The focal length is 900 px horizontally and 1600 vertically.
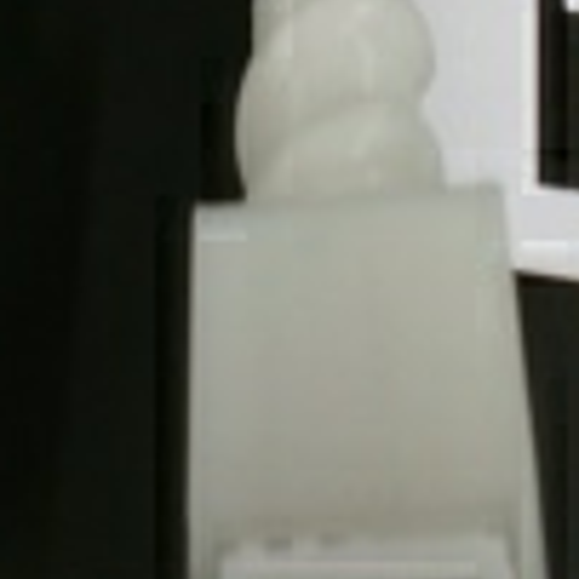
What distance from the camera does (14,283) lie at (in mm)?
183

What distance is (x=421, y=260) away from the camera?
82 millimetres

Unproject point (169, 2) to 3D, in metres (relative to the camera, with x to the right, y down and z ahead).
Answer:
(-0.026, -0.035, 0.195)

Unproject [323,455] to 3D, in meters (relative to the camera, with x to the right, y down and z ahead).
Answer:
(0.003, 0.008, 0.079)

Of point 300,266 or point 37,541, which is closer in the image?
point 300,266

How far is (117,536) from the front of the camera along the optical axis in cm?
17.2

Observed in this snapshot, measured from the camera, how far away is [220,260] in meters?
0.084

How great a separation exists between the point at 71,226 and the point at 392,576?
0.124 m

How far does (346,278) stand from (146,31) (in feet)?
0.398

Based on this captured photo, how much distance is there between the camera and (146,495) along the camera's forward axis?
6.83 inches

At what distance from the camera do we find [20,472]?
6.90 inches

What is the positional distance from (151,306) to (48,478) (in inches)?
1.05

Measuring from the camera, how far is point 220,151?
0.187m

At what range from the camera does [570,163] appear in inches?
7.25

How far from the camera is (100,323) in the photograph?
18.1cm

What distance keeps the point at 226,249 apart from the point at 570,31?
12.8 cm

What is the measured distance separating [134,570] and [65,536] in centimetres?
1.4

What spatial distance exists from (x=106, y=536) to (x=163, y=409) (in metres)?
0.017

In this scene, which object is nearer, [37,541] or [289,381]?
[289,381]

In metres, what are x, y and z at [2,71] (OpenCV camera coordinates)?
(-0.061, -0.026, 0.193)
